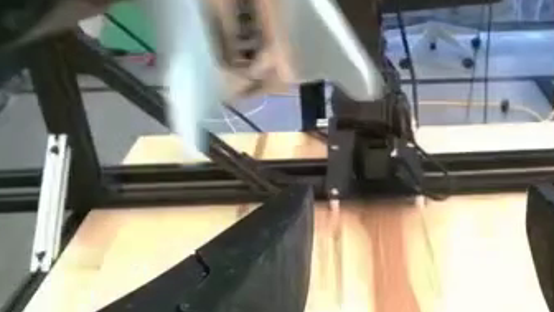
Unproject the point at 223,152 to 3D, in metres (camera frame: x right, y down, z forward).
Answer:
(-0.062, -0.005, 0.682)

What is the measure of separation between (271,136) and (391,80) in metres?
0.291

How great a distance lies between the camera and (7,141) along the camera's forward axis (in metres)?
2.764

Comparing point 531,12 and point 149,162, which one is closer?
point 149,162

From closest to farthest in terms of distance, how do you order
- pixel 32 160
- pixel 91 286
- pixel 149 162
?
pixel 91 286
pixel 149 162
pixel 32 160

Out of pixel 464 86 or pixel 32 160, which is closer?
pixel 32 160

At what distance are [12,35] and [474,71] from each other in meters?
3.189

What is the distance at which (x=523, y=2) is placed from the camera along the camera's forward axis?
10.881ft

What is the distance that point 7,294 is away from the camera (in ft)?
2.024

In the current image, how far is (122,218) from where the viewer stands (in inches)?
27.78

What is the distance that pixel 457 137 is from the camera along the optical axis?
0.781 m

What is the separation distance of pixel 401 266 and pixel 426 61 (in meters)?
2.853

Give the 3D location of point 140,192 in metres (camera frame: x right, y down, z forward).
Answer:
(-0.168, 0.044, 0.727)

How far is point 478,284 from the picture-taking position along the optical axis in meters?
0.535

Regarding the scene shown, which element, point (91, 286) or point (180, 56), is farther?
point (91, 286)

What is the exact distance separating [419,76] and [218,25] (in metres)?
3.101

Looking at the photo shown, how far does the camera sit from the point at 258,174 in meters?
0.694

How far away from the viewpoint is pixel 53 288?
615 mm

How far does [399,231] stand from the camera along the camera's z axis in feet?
2.035

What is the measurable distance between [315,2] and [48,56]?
60.7 centimetres

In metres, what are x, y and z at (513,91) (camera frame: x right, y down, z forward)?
(1.301, -0.350, 2.746)

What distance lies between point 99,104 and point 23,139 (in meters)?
0.413

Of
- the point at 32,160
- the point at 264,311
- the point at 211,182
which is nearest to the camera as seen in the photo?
the point at 264,311
